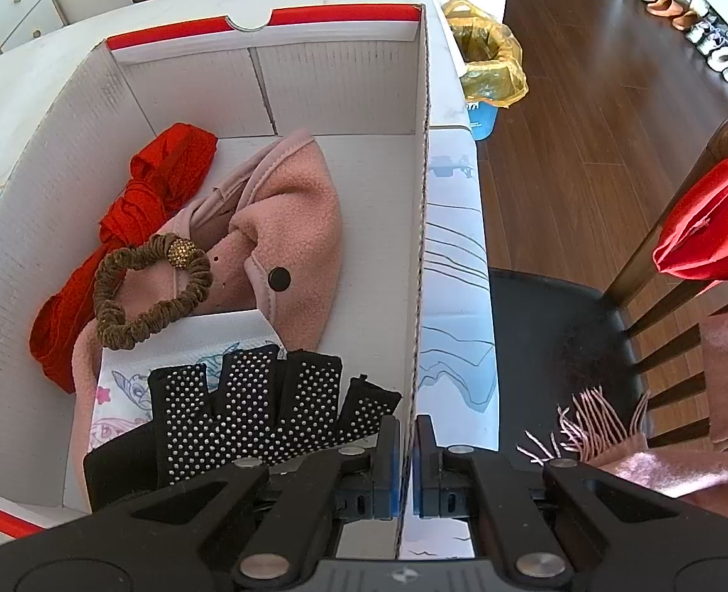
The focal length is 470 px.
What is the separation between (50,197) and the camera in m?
0.217

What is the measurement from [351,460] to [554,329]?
1.687 feet

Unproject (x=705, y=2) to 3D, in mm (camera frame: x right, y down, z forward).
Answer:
(1550, -1429, 1443)

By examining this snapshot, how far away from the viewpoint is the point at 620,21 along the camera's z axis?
1.551 m

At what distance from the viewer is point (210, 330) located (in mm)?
208

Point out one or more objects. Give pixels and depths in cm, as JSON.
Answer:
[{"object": "yellow-bagged bin", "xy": [487, 60], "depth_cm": 111.1}, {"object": "pink fleece hat", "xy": [295, 217], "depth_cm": 22.6}, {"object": "black studded glove", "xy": [258, 406], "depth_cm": 18.3}, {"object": "brown scrunchie", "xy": [151, 299], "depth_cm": 21.6}, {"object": "red cloth", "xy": [144, 192], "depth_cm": 25.4}]

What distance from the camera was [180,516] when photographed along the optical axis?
0.224 ft

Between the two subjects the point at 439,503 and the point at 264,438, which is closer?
the point at 439,503

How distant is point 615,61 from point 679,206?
1.446 meters

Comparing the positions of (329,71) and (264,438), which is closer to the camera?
(264,438)

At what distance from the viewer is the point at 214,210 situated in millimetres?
237

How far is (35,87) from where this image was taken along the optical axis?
0.413 metres

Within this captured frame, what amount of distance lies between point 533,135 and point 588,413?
0.981m

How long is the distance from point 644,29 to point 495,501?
2229 mm

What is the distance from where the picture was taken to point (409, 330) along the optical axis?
23.9cm

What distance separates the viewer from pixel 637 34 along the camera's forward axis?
150.8 cm

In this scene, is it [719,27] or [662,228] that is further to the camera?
[719,27]

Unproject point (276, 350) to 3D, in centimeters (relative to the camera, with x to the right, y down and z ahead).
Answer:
(-3.8, 2.3, 20.0)
